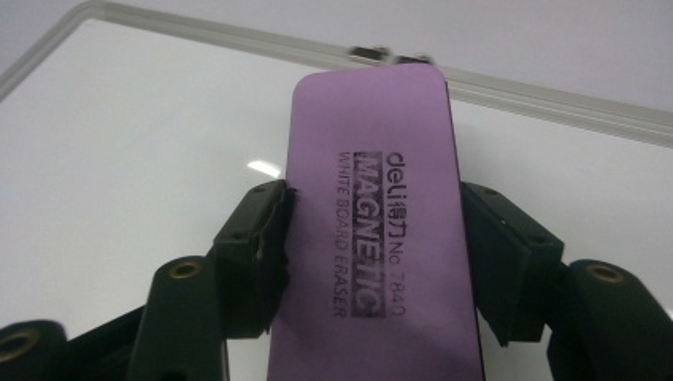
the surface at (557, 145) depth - 14.9 centimetres
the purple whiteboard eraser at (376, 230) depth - 8.4 centimetres
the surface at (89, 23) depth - 24.2 centimetres
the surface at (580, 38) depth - 18.6 centimetres
